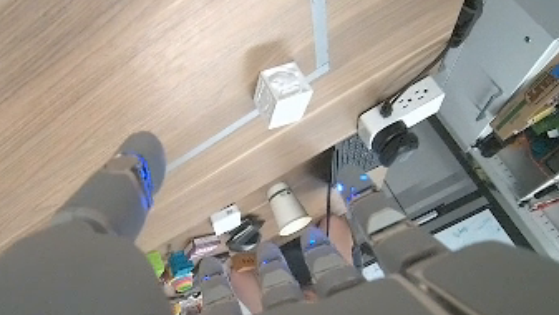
1. Which is further off, the block located at x=282, y=92 or the surface at x=58, y=116?
That would be the block located at x=282, y=92.
2. I need to know which of the surface at x=342, y=75 and the surface at x=14, y=47 is farther from the camera.
I think the surface at x=342, y=75.
3. What's the distance from my viewpoint to the surface at x=238, y=224?
That's 1001 millimetres.
4. depth of the surface at x=437, y=181
2450 millimetres or so.
5. I want to know how far the surface at x=480, y=57 is from the camera.
Around 1978 millimetres.
6. What's the distance from my viewpoint to the surface at x=546, y=218?
That's 2228 millimetres.
7. Measure the straight-line distance from the surface at x=480, y=57 to the surface at x=238, y=224.
It's about 1479 millimetres.
